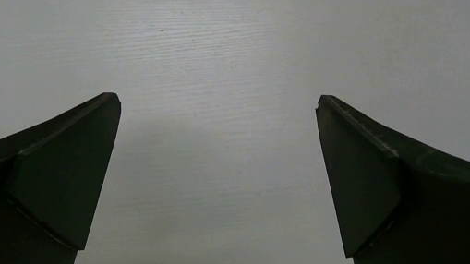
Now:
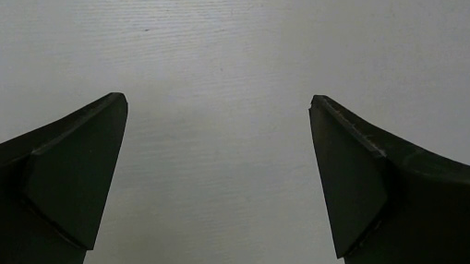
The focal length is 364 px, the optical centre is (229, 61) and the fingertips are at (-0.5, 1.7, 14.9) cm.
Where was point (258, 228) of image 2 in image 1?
[266, 231]
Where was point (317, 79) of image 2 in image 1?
[322, 81]
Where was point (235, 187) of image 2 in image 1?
[244, 189]
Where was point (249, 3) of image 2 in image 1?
[259, 6]
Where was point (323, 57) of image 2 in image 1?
[329, 59]
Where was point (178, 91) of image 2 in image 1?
[191, 88]
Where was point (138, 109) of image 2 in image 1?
[151, 107]
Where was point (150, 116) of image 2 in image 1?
[164, 114]
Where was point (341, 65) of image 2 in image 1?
[346, 66]
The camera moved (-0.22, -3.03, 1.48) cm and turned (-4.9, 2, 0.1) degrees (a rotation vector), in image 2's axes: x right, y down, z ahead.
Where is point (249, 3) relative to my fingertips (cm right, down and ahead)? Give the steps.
Same point in image 1: (259, 6)
Lens distortion: small
Corrected for the turn = (259, 6) rotated by (4.9, -2, -0.1) degrees = (247, -26)
Disparity in y = -26 - 3 = -29 px
Pixels from centre = -26 - 61 = -87 px
Depth = (focal length * move down - pixels from centre * move ahead) / disparity = (364 * (-3.03) - (-87) * 1.48) / (-29) = (-1102.92 - (-128.76)) / (-29) = -974.16 / (-29) = 33.6 cm
Right of the camera = (x - centre x) * depth / focal length = (249 - 229) * 33.6 / 364 = 1.8 cm
Down from the camera = (y - centre y) * depth / focal length = (3 - 61) * 33.6 / 364 = -5.4 cm
From the fingertips = (right, down, depth) - fingertips = (1.8, -5.4, 33.6) - (-0.5, 1.7, 14.9) = (2.3, -7.1, 18.7) cm
Between the fingers? no
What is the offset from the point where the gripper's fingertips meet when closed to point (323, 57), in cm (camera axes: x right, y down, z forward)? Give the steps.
Same point in image 1: (329, 59)
Lens distortion: small
Corrected for the turn = (329, 59) rotated by (4.9, -2, -0.1) degrees = (316, 28)
Disparity in y = 28 - 57 = -29 px
Pixels from centre = 28 - 61 = -33 px
Depth = (focal length * move down - pixels from centre * move ahead) / disparity = (364 * (-3.03) - (-33) * 1.48) / (-29) = (-1102.92 - (-48.84)) / (-29) = -1054.08 / (-29) = 36.3 cm
Right of the camera = (x - centre x) * depth / focal length = (323 - 229) * 36.3 / 364 = 9.4 cm
Down from the camera = (y - centre y) * depth / focal length = (57 - 61) * 36.3 / 364 = -0.4 cm
From the fingertips = (right, down, depth) - fingertips = (9.4, -0.4, 36.3) - (-0.5, 1.7, 14.9) = (9.9, -2.1, 21.4) cm
Between the fingers? no
